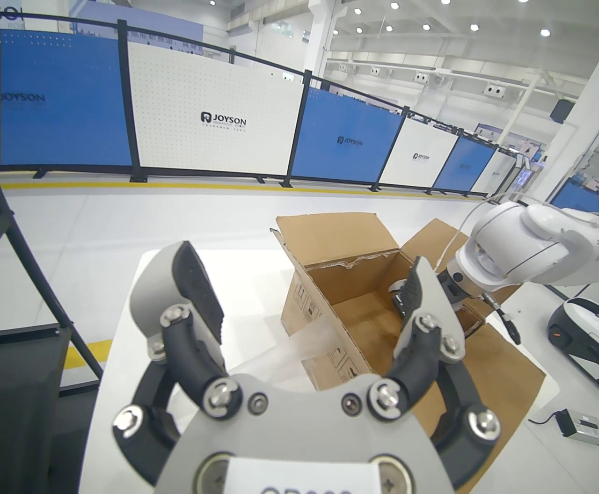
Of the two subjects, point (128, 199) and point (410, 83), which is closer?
point (128, 199)

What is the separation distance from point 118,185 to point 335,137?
88.82 inches

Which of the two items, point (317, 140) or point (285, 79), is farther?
point (317, 140)

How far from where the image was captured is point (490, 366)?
331mm

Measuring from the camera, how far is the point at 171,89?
5.666 ft

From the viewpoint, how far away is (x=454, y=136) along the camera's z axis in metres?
3.304

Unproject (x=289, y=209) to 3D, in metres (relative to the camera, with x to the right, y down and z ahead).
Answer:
(-0.144, -0.390, 2.280)

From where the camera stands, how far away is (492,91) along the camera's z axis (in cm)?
486.5

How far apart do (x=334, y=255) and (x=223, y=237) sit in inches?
54.47

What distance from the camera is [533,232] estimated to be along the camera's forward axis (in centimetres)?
26.6

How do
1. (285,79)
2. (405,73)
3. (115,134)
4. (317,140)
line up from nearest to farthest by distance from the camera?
(115,134), (285,79), (317,140), (405,73)

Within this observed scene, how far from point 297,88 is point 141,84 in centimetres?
133.2

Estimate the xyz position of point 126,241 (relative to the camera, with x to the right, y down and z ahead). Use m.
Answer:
(-1.149, -0.042, 1.395)

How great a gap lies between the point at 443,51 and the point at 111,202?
22.972 ft

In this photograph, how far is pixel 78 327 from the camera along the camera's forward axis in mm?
925

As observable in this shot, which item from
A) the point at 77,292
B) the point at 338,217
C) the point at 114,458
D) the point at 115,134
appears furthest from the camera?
the point at 115,134

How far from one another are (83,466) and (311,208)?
2307 mm

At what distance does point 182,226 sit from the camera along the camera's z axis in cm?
165.6

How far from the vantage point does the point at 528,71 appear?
431.3 cm

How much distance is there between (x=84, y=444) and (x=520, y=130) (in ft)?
26.313

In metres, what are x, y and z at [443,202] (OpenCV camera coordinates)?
(2.335, -0.754, 3.715)

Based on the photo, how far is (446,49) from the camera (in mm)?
4766

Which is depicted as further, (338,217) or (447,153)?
(447,153)
